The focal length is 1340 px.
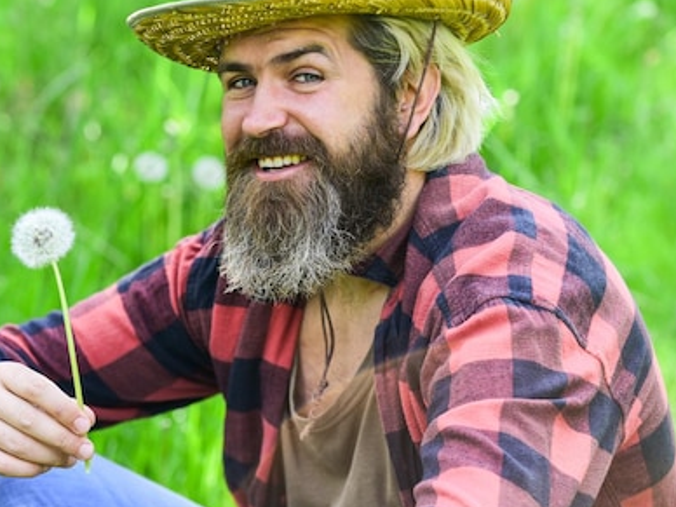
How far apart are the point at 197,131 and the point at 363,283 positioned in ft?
6.96

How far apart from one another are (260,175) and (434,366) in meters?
0.53

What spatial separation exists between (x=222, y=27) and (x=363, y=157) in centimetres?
35

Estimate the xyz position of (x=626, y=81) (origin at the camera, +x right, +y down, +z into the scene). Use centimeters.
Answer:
(113, -68, 534)

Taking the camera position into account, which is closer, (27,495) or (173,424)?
(27,495)

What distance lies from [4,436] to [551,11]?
12.1 ft

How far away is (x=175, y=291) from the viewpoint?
2.65m

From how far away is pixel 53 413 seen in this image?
2126 mm

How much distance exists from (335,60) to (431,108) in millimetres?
218

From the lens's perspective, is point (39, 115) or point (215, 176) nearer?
point (215, 176)

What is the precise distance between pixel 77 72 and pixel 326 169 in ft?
8.59

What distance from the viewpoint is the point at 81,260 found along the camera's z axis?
3.80 meters

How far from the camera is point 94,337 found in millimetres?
2687

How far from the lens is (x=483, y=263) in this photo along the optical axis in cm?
203

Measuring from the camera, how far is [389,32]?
2.35m

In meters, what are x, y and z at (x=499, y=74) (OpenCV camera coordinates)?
(0.60, -0.67, 5.00)

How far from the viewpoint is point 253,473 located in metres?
2.61

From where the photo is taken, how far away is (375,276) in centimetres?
233

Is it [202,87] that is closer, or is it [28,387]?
[28,387]

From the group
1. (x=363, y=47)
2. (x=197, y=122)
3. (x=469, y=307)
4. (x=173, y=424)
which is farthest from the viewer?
(x=197, y=122)

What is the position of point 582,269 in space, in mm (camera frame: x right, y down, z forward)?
(367, 23, 2044)

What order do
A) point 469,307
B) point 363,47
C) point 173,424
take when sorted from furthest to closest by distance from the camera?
point 173,424, point 363,47, point 469,307

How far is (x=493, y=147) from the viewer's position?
4.78 m
